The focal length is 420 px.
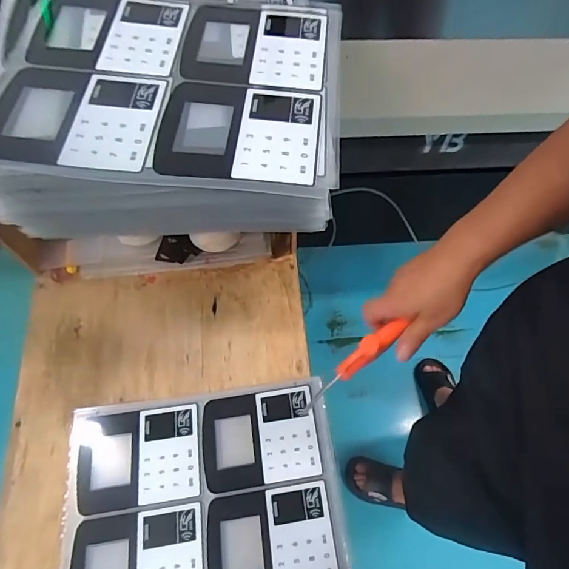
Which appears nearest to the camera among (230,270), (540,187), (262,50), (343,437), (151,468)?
(540,187)

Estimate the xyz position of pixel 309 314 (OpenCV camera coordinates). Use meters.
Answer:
(0.089, 0.109, 1.389)

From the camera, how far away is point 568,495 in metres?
0.297

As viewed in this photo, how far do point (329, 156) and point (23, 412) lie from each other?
627 millimetres

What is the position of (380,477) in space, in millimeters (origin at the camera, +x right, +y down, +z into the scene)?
(270, 542, 1091)

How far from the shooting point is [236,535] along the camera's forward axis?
58.3 centimetres

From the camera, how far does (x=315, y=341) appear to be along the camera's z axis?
135.0cm

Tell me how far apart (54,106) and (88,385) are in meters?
0.435

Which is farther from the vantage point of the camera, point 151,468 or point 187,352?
point 187,352

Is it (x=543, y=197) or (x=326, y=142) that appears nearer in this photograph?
(x=543, y=197)

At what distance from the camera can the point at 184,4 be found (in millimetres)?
631

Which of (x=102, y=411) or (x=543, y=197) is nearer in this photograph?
(x=543, y=197)

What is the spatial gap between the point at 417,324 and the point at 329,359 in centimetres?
91.3

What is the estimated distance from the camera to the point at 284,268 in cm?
82.2

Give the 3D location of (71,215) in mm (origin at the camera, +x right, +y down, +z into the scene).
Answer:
(-271, -83, 572)

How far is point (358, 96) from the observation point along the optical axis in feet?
2.772

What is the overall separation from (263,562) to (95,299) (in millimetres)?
545

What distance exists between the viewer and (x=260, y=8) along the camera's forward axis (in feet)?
2.062

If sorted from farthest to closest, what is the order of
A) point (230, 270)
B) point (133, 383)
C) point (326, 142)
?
1. point (230, 270)
2. point (133, 383)
3. point (326, 142)

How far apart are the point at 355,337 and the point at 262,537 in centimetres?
85.2

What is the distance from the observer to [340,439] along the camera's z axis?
1.181 metres

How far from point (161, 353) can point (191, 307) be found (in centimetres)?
10.2

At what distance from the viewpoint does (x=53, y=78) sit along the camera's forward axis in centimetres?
57.3
